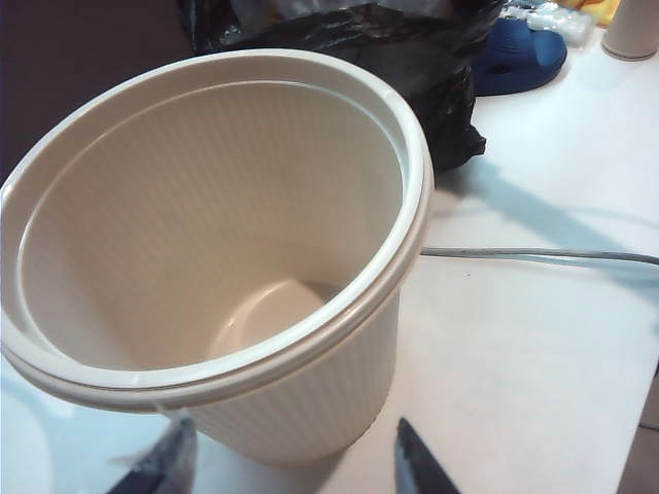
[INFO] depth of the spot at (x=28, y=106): 547 mm.
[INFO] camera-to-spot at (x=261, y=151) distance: 373 mm.
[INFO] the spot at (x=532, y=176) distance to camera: 566 mm.
